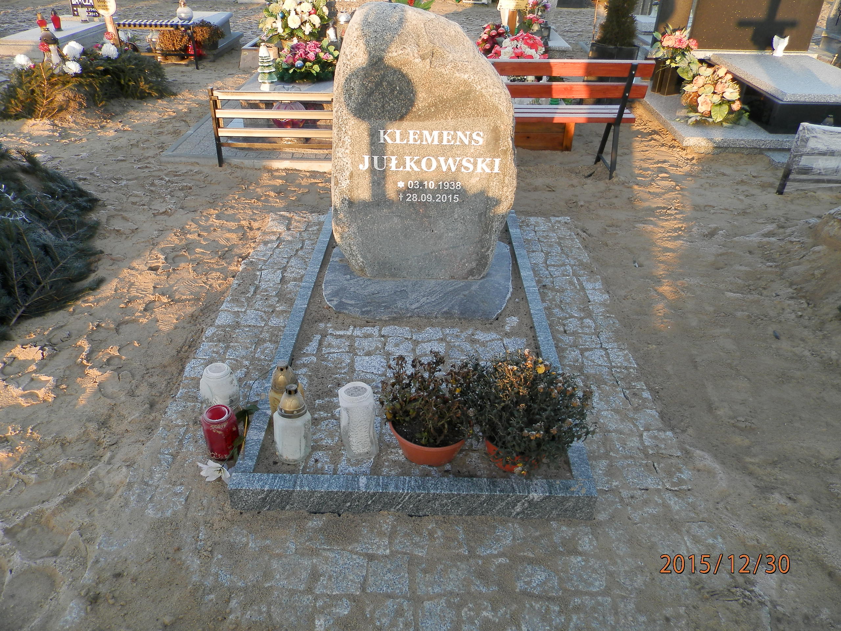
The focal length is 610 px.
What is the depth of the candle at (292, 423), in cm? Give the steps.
Endpoints: (292, 383), (291, 463)
True span ≈ 21.0 cm
Span in the image = sqrt((292 - 291)^2 + (463 - 383)^2) = 80 px
Distance from the camera = focal length * true span / span in the image = 610 * 21.0 / 80 = 160.1 cm
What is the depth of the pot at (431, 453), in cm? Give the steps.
Endpoints: (388, 425), (464, 443)
True span ≈ 21.3 cm
Span in the image = sqrt((464 - 388)^2 + (443 - 425)^2) = 78 px
Distance from the camera = focal length * true span / span in the image = 610 * 21.3 / 78 = 166.6 cm
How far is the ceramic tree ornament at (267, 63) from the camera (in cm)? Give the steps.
Endpoints: (260, 44), (269, 89)
True span ≈ 32.7 cm
Span in the image = sqrt((269 - 260)^2 + (89 - 44)^2) = 46 px
Distance from the camera = focal length * true span / span in the image = 610 * 32.7 / 46 = 433.6 cm
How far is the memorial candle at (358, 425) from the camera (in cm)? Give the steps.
Endpoints: (354, 381), (361, 459)
True span ≈ 21.0 cm
Span in the image = sqrt((361 - 354)^2 + (459 - 381)^2) = 78 px
Distance from the camera = focal length * true span / span in the image = 610 * 21.0 / 78 = 164.2 cm
